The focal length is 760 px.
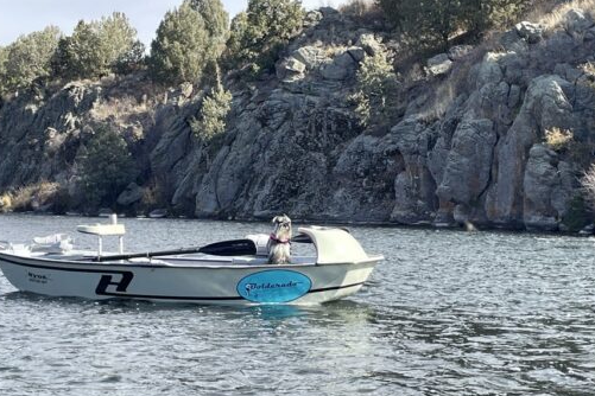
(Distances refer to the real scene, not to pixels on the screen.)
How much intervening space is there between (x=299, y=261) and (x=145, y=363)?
911cm

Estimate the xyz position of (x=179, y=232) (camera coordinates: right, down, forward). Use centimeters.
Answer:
(-830, 248, 5367)

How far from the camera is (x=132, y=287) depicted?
23.3 metres

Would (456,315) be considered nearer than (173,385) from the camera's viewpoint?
No

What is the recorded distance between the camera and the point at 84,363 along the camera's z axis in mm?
15532

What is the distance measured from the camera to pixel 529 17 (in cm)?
7328

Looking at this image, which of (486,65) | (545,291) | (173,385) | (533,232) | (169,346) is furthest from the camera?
(486,65)

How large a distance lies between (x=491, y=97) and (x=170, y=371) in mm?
49154

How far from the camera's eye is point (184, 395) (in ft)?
43.2

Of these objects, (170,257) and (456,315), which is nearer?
(456,315)

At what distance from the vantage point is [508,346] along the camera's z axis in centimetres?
1681

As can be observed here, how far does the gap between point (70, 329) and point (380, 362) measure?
8.48 meters

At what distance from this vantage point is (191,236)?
164 ft

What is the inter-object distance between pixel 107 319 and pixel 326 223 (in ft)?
159

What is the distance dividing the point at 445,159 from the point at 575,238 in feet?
59.8

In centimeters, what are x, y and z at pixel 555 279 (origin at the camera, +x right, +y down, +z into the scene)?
(933, 295, 2773)

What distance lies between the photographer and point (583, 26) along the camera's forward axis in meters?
61.5

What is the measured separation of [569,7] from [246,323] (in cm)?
5673

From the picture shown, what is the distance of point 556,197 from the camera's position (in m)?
52.7

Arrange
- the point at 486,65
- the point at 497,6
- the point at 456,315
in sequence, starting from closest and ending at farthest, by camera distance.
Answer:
the point at 456,315
the point at 486,65
the point at 497,6

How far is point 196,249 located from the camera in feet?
81.0

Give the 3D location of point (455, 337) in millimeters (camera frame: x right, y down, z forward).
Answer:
(3716, 3284, 17953)
